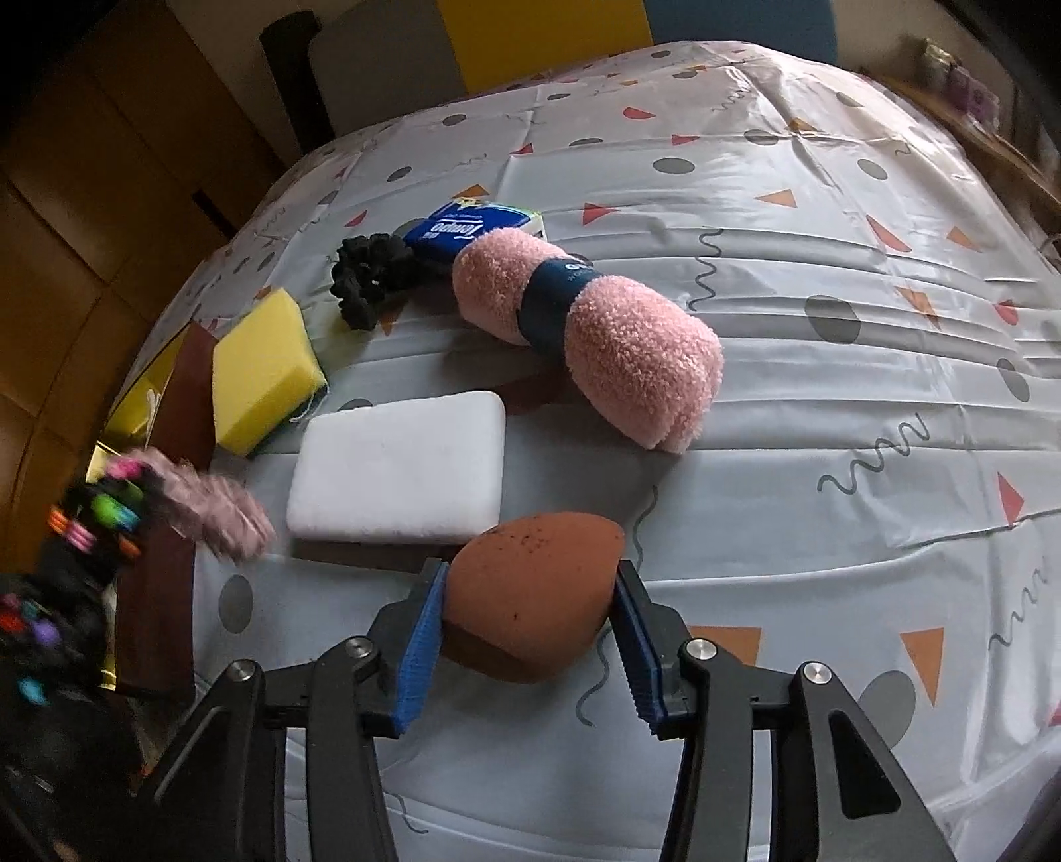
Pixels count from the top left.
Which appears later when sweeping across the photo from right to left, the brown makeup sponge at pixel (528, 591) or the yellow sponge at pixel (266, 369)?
The yellow sponge
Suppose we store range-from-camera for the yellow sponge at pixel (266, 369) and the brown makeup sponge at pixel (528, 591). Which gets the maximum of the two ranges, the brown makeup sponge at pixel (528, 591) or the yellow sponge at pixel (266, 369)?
The yellow sponge
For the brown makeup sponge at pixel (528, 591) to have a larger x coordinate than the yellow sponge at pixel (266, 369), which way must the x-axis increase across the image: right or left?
Right
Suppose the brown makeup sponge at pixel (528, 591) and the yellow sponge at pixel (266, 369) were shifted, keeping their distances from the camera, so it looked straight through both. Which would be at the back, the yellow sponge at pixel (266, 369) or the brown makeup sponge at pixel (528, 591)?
The yellow sponge
